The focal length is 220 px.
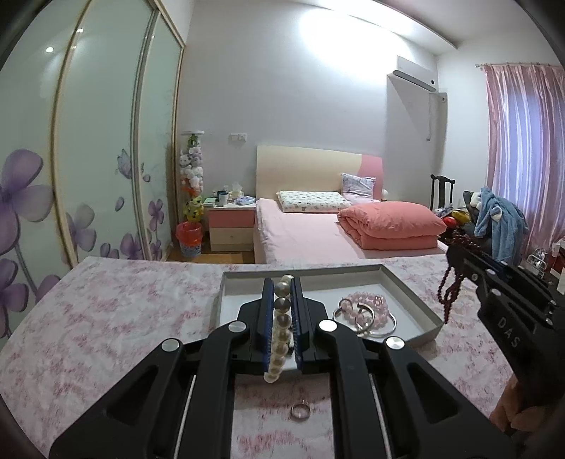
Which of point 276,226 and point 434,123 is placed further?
point 434,123

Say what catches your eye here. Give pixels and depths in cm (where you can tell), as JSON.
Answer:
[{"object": "white pearl bracelet", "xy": [281, 332]}, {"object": "small silver ring", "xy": [300, 411]}, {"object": "pink floral cloth", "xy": [123, 318], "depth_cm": 26.0}, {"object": "bed", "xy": [317, 233], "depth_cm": 148.5}, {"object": "pink bead bracelet", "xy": [378, 307]}, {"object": "string", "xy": [450, 293]}]

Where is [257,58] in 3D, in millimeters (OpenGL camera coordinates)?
(-257, 1824, -1785)

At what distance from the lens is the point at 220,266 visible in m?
0.449

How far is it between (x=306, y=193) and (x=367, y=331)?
1966 millimetres

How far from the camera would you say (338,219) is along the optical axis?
1710mm

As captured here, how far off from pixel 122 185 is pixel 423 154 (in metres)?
3.370

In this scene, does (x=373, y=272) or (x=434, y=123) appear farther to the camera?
(x=434, y=123)

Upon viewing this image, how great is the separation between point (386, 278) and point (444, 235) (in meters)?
2.186

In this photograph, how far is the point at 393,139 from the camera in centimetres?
230.9

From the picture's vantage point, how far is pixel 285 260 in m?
1.146

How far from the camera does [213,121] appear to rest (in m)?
1.961

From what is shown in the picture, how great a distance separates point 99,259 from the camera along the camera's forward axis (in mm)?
410

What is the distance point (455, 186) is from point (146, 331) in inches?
130.25

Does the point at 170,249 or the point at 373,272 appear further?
the point at 170,249

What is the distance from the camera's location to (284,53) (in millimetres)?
1802

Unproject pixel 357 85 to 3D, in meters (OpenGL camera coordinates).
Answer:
(0.890, 1.685, -2.032)

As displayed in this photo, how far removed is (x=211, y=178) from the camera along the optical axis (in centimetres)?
215.2
